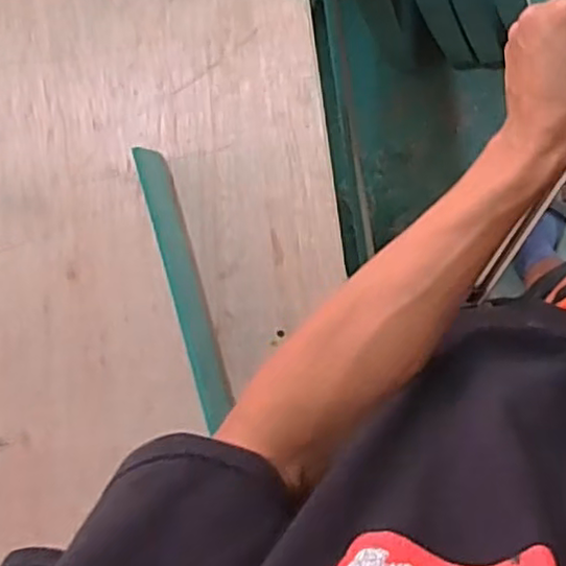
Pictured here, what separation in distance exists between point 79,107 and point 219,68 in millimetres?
145

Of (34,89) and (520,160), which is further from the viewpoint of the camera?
(34,89)

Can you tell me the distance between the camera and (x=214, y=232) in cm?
67.7

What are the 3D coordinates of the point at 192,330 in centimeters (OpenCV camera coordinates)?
(-7.7, 3.6, 66.0)

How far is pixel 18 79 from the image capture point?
70.8 cm

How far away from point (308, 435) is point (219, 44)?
41.9 cm

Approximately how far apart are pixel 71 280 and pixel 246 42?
28.8cm

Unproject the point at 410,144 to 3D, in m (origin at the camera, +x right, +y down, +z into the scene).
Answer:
(0.274, -0.300, 1.404)

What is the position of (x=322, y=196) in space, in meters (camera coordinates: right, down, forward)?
(0.039, -0.086, 0.652)

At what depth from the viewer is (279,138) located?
65.6cm

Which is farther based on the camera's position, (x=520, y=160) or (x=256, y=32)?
(x=256, y=32)

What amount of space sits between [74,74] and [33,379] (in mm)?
298

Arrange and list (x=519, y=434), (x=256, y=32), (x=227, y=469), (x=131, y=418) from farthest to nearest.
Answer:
(x=131, y=418), (x=256, y=32), (x=227, y=469), (x=519, y=434)

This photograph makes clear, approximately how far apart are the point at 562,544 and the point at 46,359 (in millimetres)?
566

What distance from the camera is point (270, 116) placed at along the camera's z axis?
2.149ft

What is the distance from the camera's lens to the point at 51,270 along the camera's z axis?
0.720 metres

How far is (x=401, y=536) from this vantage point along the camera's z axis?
29.5 cm

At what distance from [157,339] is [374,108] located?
87.1cm

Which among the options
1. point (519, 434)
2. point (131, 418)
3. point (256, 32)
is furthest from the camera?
point (131, 418)

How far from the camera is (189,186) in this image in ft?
2.243

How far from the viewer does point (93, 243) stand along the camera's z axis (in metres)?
0.712

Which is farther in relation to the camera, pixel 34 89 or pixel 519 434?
pixel 34 89

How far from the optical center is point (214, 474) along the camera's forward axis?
0.358 meters
